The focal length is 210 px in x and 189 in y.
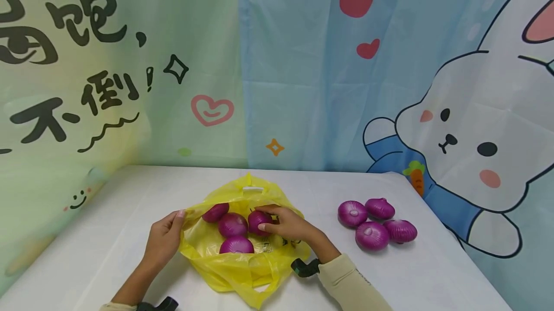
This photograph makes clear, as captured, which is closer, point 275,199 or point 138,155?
point 275,199

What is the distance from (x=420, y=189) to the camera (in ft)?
2.338

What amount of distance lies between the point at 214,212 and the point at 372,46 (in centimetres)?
61.3

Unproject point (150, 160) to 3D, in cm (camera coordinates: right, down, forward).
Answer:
(-40.3, 1.8, 72.7)

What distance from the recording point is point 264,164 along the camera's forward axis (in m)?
0.774

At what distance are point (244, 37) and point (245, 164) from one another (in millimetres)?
441

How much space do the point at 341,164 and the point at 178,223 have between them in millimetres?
599

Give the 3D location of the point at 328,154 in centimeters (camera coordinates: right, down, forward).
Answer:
(20.8, -0.6, 75.7)

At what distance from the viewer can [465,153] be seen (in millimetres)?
564

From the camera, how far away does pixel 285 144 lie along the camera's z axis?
2.297ft

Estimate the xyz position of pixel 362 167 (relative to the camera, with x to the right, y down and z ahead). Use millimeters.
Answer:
(358, 51, 824)

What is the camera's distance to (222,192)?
0.488m

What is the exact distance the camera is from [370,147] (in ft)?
2.484

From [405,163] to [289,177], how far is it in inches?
16.67

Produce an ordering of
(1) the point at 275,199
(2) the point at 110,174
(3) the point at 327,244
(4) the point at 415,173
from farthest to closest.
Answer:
(4) the point at 415,173 → (2) the point at 110,174 → (1) the point at 275,199 → (3) the point at 327,244

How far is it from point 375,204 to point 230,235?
1.299ft

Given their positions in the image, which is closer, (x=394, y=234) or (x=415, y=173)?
(x=394, y=234)

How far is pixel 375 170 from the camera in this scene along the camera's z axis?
82.1 centimetres

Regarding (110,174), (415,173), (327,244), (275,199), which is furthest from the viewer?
(415,173)

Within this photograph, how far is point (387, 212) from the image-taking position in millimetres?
574

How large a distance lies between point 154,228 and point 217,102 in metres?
0.398

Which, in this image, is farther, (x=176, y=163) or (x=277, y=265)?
(x=176, y=163)

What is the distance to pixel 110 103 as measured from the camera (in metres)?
0.549
